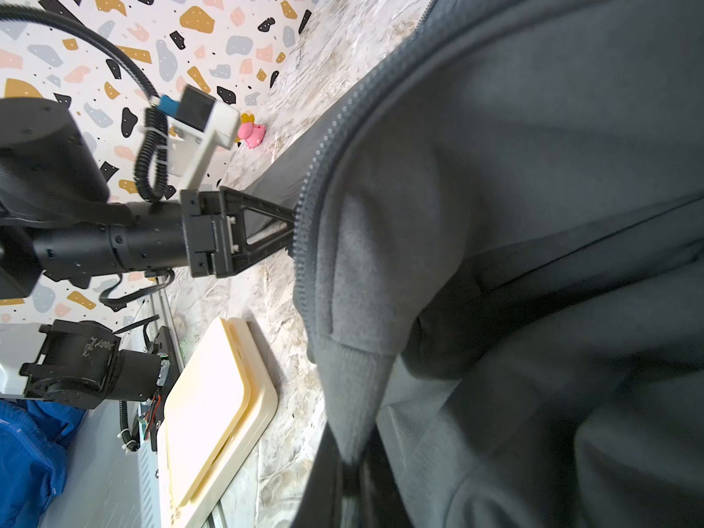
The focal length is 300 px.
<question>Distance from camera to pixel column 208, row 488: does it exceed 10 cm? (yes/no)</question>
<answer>yes</answer>
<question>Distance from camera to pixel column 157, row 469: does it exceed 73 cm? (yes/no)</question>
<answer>no</answer>
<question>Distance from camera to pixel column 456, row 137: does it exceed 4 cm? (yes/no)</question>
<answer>yes</answer>
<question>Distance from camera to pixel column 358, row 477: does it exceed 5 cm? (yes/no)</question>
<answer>yes</answer>
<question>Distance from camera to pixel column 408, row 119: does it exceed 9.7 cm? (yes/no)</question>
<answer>no</answer>
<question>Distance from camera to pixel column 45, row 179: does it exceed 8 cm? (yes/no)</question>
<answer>yes</answer>
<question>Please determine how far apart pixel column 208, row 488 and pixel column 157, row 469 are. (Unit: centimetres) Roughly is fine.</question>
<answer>Approximately 16 cm.</answer>
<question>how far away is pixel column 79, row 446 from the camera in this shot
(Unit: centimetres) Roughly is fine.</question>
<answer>Approximately 60 cm.</answer>
